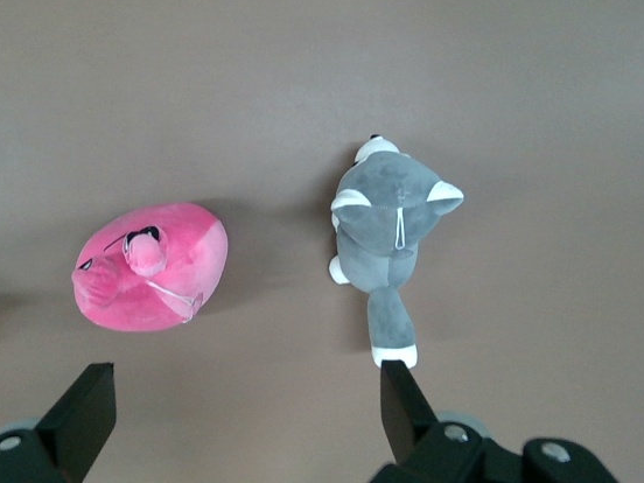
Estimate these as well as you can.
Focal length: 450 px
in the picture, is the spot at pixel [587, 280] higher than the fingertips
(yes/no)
Yes.
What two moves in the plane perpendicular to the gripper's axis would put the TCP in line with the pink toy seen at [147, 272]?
0.112 m left, 0.036 m down.
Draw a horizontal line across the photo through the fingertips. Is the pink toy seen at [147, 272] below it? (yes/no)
No.
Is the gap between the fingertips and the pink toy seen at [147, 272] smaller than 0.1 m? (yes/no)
No.
